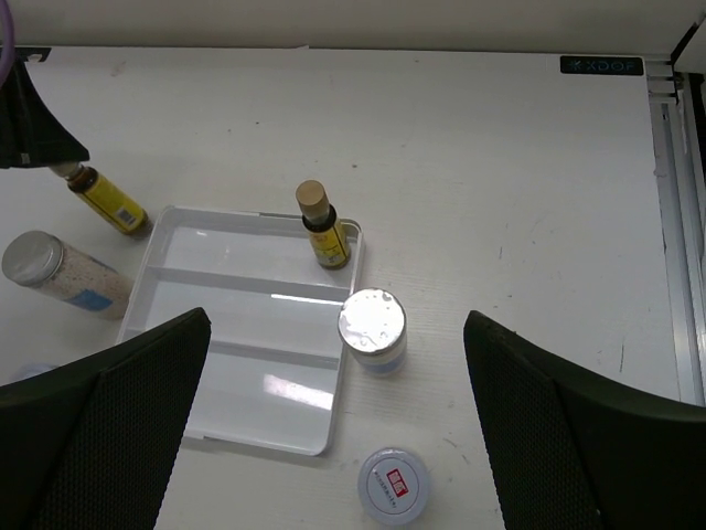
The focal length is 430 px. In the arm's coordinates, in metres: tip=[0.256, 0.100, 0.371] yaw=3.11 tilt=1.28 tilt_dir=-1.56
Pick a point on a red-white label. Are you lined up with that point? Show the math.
Red-white label: pixel (395, 479)
Going straight down, the gripper lands at: (392, 410)
Gap right in the image ≈ 0.006 m
Gap up in the image ≈ -0.065 m
Image right, in the arm's axes = (cos(yaw), sin(yaw)) = (cos(3.11), sin(3.11)) = (-1.000, 0.032)
Image up, in the arm's axes = (-sin(yaw), cos(yaw)) = (-0.032, -1.000)
Move = gap right × image right + gap up × image up = 0.006 × (-1.000, 0.032) + (-0.065) × (-0.032, -1.000) = (-0.004, 0.065) m
Goal = tip + move = (0.256, 0.100) + (-0.004, 0.065) = (0.252, 0.165) m
Distance to move = √((-0.004)² + 0.065²) = 0.065 m
Lined up (within 0.02 m)? 0.065 ≥ 0.02, so no
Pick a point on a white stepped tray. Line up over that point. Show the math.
White stepped tray: pixel (246, 267)
Going straight down, the gripper lands at: (392, 410)
Gap right in the image ≈ -0.184 m
Gap up in the image ≈ 0.176 m
Image right, in the arm's axes = (cos(yaw), sin(yaw)) = (cos(3.11), sin(3.11)) = (-1.000, 0.032)
Image up, in the arm's axes = (-sin(yaw), cos(yaw)) = (-0.032, -1.000)
Move = gap right × image right + gap up × image up = -0.184 × (-1.000, 0.032) + 0.176 × (-0.032, -1.000) = (0.178, -0.182) m
Goal = tip + move = (0.256, 0.100) + (0.178, -0.182) = (0.434, -0.082) m
Distance to move = √(0.178² + (-0.182)²) = 0.255 m
Lined up before the move (within 0.02 m)? 0.255 ≥ 0.02, so no
